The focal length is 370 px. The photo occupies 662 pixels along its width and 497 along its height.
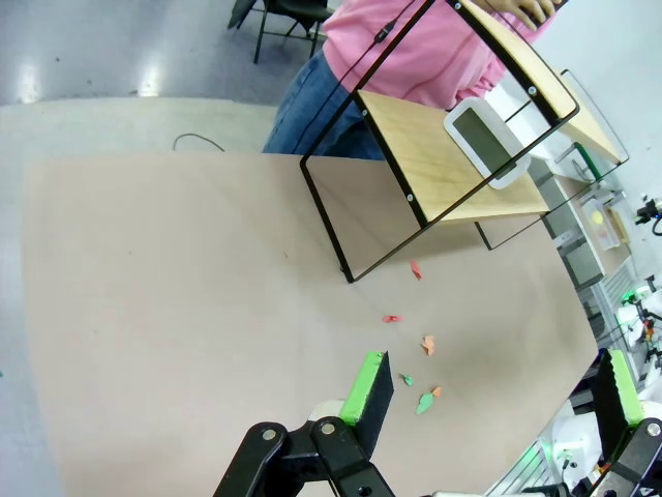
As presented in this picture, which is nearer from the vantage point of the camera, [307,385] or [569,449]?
[307,385]

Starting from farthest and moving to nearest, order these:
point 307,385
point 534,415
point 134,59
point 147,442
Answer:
point 134,59, point 534,415, point 307,385, point 147,442

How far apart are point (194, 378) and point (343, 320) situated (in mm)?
209

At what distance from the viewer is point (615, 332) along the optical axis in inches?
48.83

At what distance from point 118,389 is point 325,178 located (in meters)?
0.42

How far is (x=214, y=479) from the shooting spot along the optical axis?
1.056ft

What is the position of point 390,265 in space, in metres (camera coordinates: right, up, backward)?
(0.081, 0.003, -0.575)

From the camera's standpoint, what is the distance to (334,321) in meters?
0.48

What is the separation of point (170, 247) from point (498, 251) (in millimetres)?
651

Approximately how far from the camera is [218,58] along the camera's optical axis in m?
1.57

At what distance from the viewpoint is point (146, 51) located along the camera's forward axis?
132.3 centimetres

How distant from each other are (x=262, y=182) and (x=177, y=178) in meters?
0.12

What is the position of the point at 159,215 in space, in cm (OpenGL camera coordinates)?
(-22.3, 6.5, -42.6)

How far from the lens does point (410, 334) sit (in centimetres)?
53.2

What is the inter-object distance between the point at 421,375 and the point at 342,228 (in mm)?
243

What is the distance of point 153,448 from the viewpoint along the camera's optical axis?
0.30 metres

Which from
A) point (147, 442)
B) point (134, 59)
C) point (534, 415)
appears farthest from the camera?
point (134, 59)

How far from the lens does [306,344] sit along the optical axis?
448 millimetres

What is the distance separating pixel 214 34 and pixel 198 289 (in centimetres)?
181.1

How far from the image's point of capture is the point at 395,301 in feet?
1.80

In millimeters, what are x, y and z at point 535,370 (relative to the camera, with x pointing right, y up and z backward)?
(386, -201, -645)

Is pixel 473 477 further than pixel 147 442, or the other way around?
pixel 473 477

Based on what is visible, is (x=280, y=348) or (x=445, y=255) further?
(x=445, y=255)
